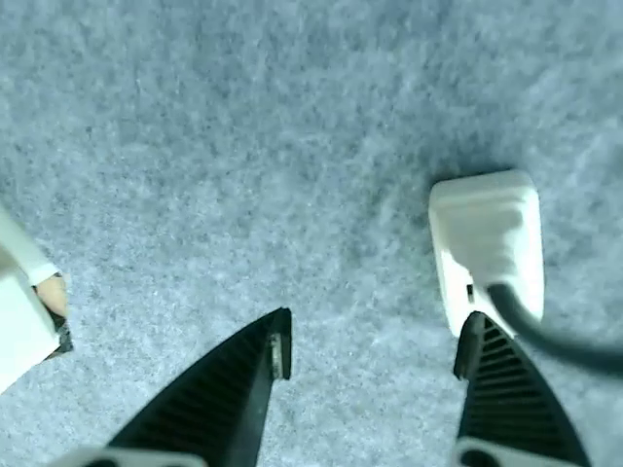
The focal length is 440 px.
Prompt: What's the camera depth reading for the white socket at column 487, row 244 (millimetres)?
Response: Roughly 119 millimetres

Prompt: Could you estimate how far the grey carpet at column 293, row 117 is from the camera (millimetres)?
Response: Roughly 144 millimetres

Prompt: How far back from the lens is the surface at column 21, row 24 (millimetres)?
Response: Roughly 155 millimetres

Prompt: In this image, which is closer: the surface at column 206, row 410 or the surface at column 44, row 61?
Response: The surface at column 206, row 410

Prompt: Estimate the camera's range to the surface at column 234, row 264. Answer in millimetres.
Response: Roughly 179 millimetres

Prompt: Compute the depth of the surface at column 468, row 184 in camera coordinates. Answer in millimetres.
Response: Roughly 129 millimetres

Prompt: How far from the white socket at column 487, row 244 is the grey carpet at column 293, row 117 (millimetres)?
Response: Roughly 73 millimetres

